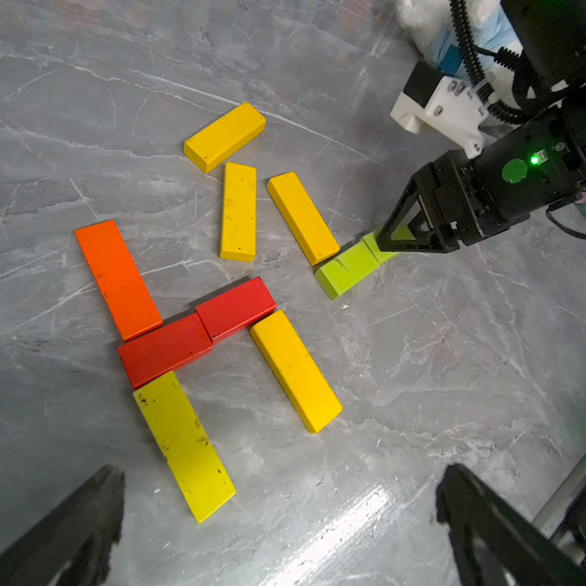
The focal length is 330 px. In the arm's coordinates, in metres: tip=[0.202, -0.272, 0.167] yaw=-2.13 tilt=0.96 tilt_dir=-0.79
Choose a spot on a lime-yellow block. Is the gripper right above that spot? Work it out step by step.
Lime-yellow block: at (202, 479)
Going straight down, the gripper lands at: (223, 472)
Gap right in the picture ≈ -0.013 m
Gap up in the picture ≈ -0.004 m
Picture right, in the arm's axes = (cos(yaw), sin(yaw)) = (cos(-2.13), sin(-2.13)) = (-0.531, -0.848)
Picture up, in the arm's axes = (-sin(yaw), cos(yaw)) = (0.848, -0.531)
Move = gap right × picture right + gap up × picture up = -0.013 × (-0.531, -0.848) + (-0.004) × (0.848, -0.531) = (0.004, 0.013) m
Target = tip + move = (0.202, -0.272) + (0.004, 0.013) = (0.206, -0.259) m
Distance to move = √(0.004² + 0.013²) = 0.014 m
Lined up (within 0.02 m)? 0.014 < 0.02, so yes
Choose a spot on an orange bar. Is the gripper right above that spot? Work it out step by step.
Orange bar: at (134, 312)
Going straight down, the gripper lands at: (223, 472)
Gap right in the picture ≈ -0.072 m
Gap up in the picture ≈ 0.099 m
Picture right, in the arm's axes = (cos(yaw), sin(yaw)) = (cos(-2.13), sin(-2.13)) = (-0.531, -0.848)
Picture up, in the arm's axes = (-sin(yaw), cos(yaw)) = (0.848, -0.531)
Move = gap right × picture right + gap up × picture up = -0.072 × (-0.531, -0.848) + 0.099 × (0.848, -0.531) = (0.122, 0.008) m
Target = tip + move = (0.202, -0.272) + (0.122, 0.008) = (0.324, -0.264) m
Distance to move = √(0.122² + 0.008²) = 0.122 m
Lined up (within 0.02 m)? 0.122 ≥ 0.02, so no
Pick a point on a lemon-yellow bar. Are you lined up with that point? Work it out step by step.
Lemon-yellow bar: at (235, 129)
Going straight down, the gripper lands at: (223, 472)
Gap right in the picture ≈ -0.014 m (measured parallel to the ground, though from here the point appears right of the landing spot)
Gap up in the picture ≈ 0.288 m
Picture right, in the arm's axes = (cos(yaw), sin(yaw)) = (cos(-2.13), sin(-2.13)) = (-0.531, -0.848)
Picture up, in the arm's axes = (-sin(yaw), cos(yaw)) = (0.848, -0.531)
Move = gap right × picture right + gap up × picture up = -0.014 × (-0.531, -0.848) + 0.288 × (0.848, -0.531) = (0.252, -0.141) m
Target = tip + move = (0.202, -0.272) + (0.252, -0.141) = (0.454, -0.413) m
Distance to move = √(0.252² + (-0.141)²) = 0.289 m
Lined up (within 0.02 m)? 0.289 ≥ 0.02, so no
